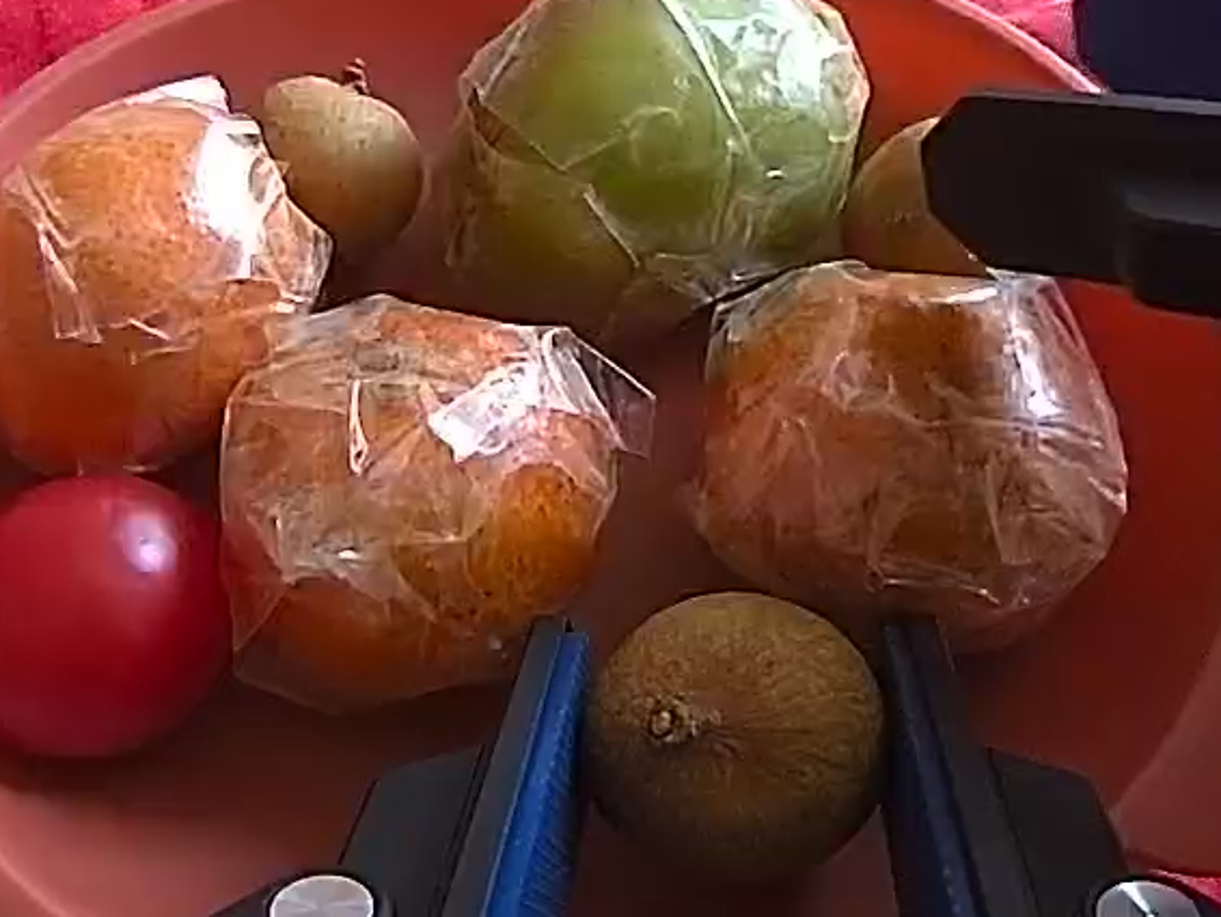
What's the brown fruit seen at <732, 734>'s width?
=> Approximately 26mm.
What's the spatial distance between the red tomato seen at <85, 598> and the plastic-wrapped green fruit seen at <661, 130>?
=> Approximately 73mm.
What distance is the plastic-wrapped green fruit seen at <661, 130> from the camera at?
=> Approximately 135mm.
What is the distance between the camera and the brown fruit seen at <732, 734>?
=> Approximately 105mm.
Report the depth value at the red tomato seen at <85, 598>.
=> Approximately 108mm.
